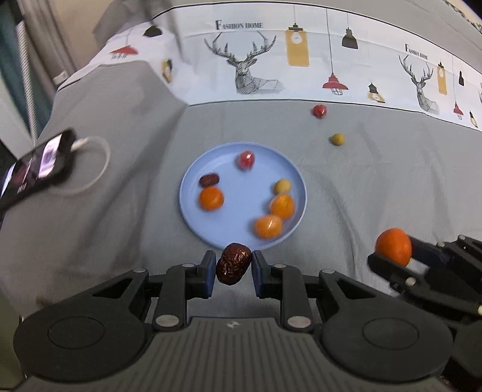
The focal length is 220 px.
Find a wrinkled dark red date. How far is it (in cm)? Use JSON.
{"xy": [236, 256], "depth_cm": 13.8}
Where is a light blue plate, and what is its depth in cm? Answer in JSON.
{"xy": [248, 191], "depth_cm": 36.9}
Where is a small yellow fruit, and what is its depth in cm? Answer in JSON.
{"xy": [283, 185], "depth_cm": 35.3}
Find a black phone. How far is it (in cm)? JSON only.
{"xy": [47, 165], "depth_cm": 19.1}
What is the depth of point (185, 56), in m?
0.50
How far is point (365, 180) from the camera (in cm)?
37.8
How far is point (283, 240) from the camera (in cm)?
33.0
